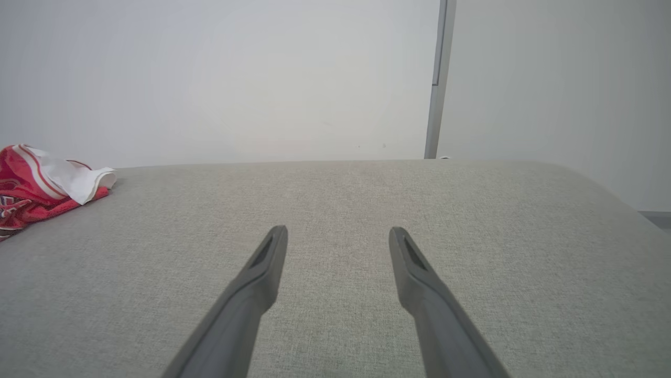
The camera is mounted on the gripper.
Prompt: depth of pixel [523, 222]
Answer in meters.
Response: about 0.285 m

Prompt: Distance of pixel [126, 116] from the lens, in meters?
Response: about 0.658 m

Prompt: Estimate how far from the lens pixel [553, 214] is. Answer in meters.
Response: about 0.296 m

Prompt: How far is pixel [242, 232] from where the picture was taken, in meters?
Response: about 0.293 m

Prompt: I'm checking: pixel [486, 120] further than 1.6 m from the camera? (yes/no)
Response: no

